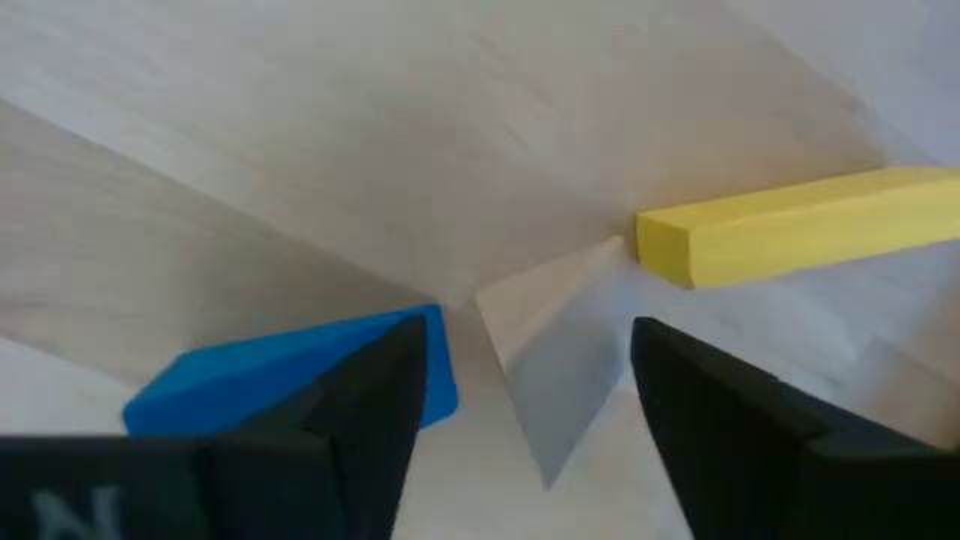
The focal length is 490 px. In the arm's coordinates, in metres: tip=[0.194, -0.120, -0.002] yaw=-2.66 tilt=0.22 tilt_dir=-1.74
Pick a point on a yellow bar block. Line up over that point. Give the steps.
Yellow bar block: at (728, 240)
Spot straight below the gripper: (517, 336)
Gap right in the picture ≈ 0.037 m
Gap up in the picture ≈ 0.027 m
Picture right, in the arm's axes = (cos(yaw), sin(yaw)) = (cos(-2.66), sin(-2.66)) = (-0.886, -0.463)
Picture up, in the arm's axes = (-sin(yaw), cos(yaw)) = (0.463, -0.886)
Move = gap right × picture right + gap up × picture up = 0.037 × (-0.886, -0.463) + 0.027 × (0.463, -0.886) = (-0.020, -0.041) m
Goal = tip + move = (0.194, -0.120) + (-0.020, -0.041) = (0.174, -0.161) m
Distance to move = √((-0.020)² + (-0.041)²) = 0.046 m
Lined up before the move (within 0.02 m)? 0.046 ≥ 0.02, so no
